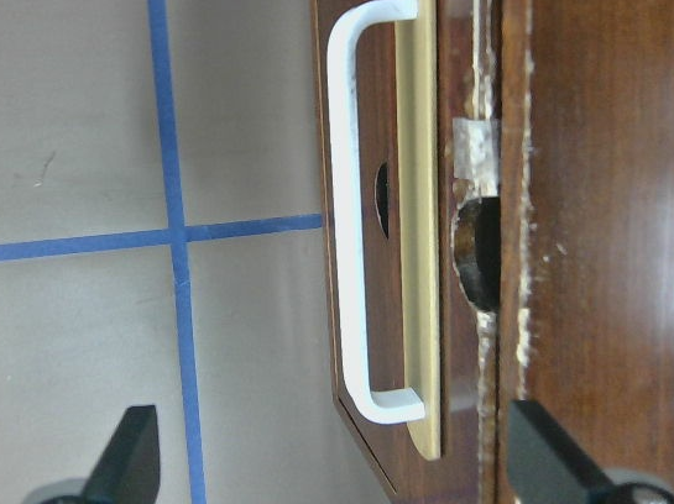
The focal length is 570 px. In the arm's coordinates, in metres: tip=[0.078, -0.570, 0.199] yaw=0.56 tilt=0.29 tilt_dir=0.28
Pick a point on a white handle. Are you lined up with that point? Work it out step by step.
White handle: at (397, 405)
Where the gripper would land: (210, 238)
Error right in the image ≈ 0.052 m
Error up in the image ≈ -0.039 m
Image right, in the arm's axes = (cos(yaw), sin(yaw)) = (cos(0.56), sin(0.56)) = (0.847, 0.531)
Image up, in the arm's axes = (-sin(yaw), cos(yaw)) = (-0.531, 0.847)
Move = error right × image right + error up × image up = 0.052 × (0.847, 0.531) + (-0.039) × (-0.531, 0.847) = (0.065, -0.005) m
Target = tip + move = (0.078, -0.570) + (0.065, -0.005) = (0.143, -0.575) m
Distance to move = √(0.065² + (-0.005)²) = 0.065 m
Lined up (within 0.02 m)? 0.065 ≥ 0.02, so no
